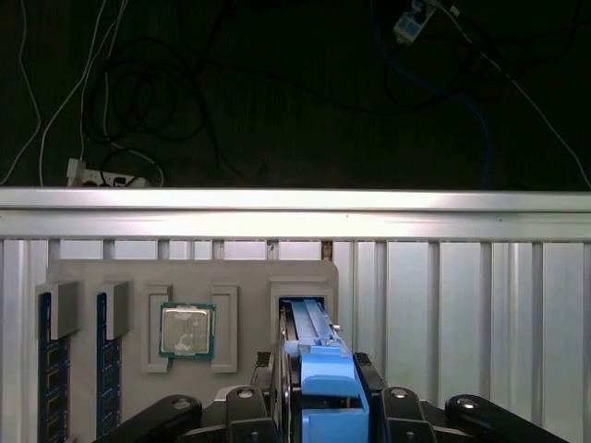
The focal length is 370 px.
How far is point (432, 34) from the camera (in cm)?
112.5
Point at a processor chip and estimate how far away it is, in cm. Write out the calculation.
Position in the image: (187, 331)
Edges: (160, 329), (214, 332)
Apparent span = √((214 - 160)² + (332 - 329)²) = 54 px
Real span ≈ 3.6 cm
Depth = focal length × real span / apparent span = 370 × 3.6 / 54 = 24.7 cm
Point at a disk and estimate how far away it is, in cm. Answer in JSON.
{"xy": [311, 326], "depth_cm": 16.7}
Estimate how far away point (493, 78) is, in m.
1.13
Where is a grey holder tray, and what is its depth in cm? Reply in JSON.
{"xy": [249, 277], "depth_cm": 26.0}
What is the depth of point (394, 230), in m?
0.27
